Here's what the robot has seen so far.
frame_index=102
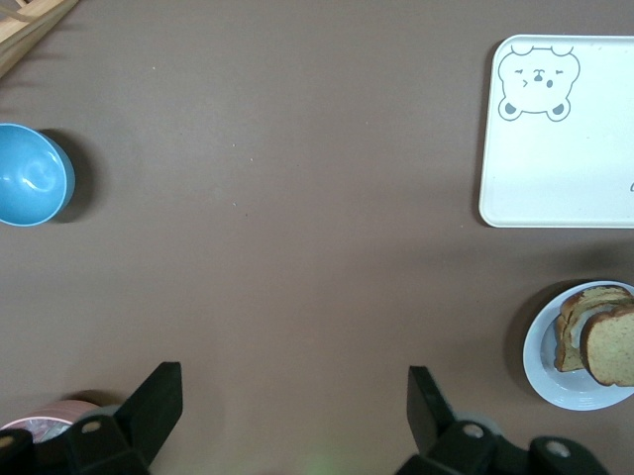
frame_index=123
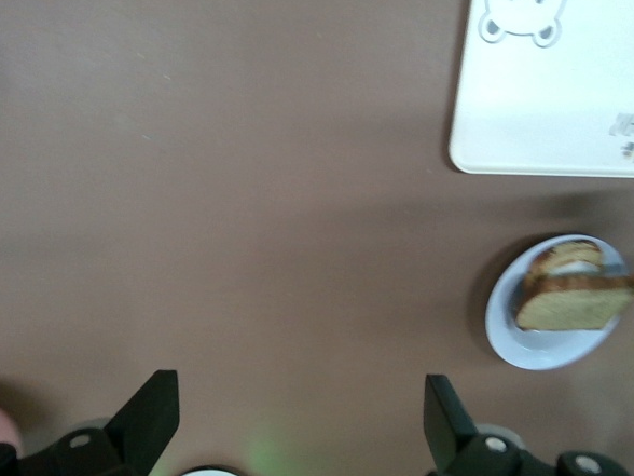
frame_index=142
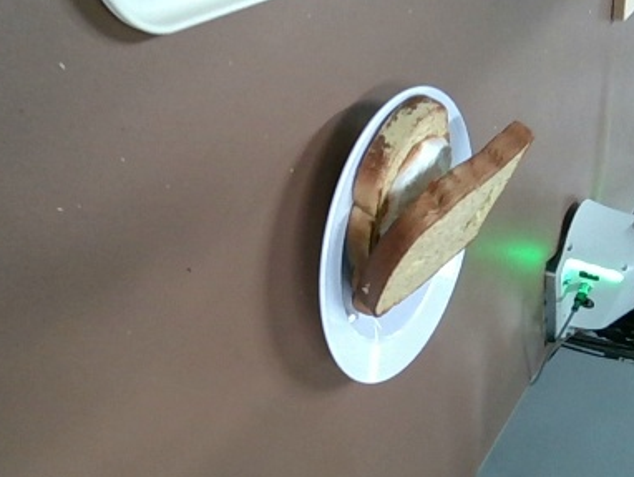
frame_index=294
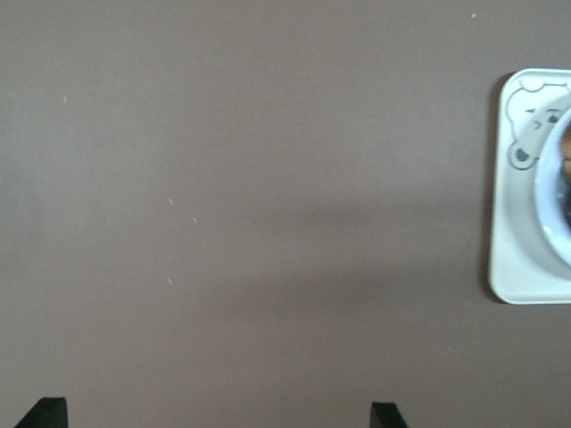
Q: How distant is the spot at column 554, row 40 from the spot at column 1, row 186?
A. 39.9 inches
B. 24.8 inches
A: B.
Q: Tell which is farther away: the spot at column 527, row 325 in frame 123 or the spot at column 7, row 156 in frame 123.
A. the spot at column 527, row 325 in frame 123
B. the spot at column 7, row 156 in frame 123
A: A.
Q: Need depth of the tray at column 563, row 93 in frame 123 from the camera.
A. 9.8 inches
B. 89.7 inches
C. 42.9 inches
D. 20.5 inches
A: D.
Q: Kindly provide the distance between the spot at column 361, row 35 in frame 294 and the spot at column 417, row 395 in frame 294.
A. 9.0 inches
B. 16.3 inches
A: B.
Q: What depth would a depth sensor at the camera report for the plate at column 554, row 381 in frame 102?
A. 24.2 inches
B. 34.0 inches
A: A.
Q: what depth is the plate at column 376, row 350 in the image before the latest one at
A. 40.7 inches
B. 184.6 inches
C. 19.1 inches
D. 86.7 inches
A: C.
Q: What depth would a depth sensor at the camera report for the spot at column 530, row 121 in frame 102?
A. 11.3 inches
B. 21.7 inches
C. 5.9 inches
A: B.
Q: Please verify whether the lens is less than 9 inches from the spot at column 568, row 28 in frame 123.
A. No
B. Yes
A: A.
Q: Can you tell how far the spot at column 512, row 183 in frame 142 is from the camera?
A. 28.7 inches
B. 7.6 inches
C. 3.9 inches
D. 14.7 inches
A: A.
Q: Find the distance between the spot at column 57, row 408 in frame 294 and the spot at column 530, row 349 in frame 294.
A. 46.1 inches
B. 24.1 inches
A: B.
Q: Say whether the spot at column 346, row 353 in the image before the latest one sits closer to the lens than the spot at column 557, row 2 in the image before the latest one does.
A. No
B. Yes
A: B.
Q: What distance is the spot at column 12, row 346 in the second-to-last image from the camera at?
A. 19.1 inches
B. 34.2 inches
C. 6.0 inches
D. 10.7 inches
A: D.
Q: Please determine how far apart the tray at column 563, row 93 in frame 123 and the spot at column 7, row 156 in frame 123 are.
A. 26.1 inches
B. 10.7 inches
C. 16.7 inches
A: A.
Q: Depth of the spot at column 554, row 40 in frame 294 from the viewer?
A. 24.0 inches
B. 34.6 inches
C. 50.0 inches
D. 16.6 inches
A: A.
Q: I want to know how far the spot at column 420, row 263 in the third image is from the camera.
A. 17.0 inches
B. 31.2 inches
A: A.
